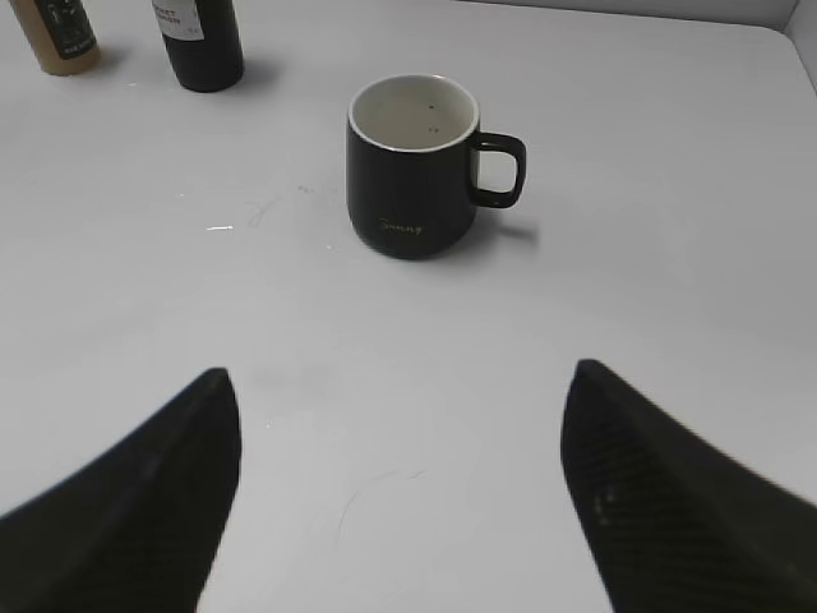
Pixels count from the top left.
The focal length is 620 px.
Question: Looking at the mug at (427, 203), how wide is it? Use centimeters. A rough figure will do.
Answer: The mug at (427, 203) is approximately 11 centimeters in width.

